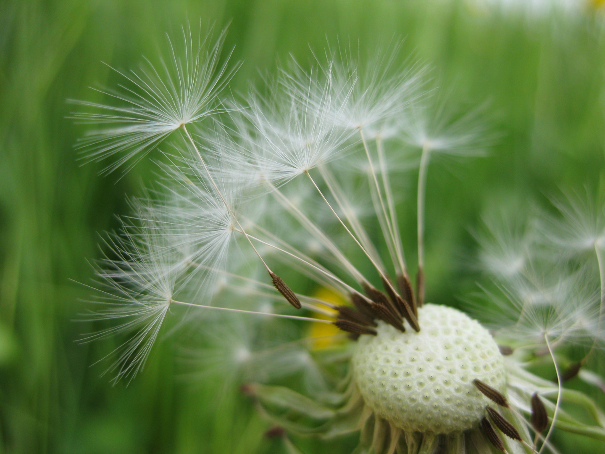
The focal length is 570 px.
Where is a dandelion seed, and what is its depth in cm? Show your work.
Pixel: (156, 101)
Edges: (84, 155), (224, 34)
Span in the image = √((224 − 84)² + (155 − 34)²) = 185 px
Actual span ≈ 1.6 cm
Depth = focal length × actual span ÷ span in the image = 570 × 1.6 ÷ 185 = 4.9 cm
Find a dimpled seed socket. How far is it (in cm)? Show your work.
Pixel: (429, 371)
Edges: (355, 378), (503, 365)
Span in the image = √((503 − 355)² + (378 − 365)²) = 149 px
Actual span ≈ 1.0 cm
Depth = focal length × actual span ÷ span in the image = 570 × 1.0 ÷ 149 = 3.8 cm
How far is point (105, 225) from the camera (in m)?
0.056
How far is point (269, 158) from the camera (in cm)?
4.5
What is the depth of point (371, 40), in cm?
6.5
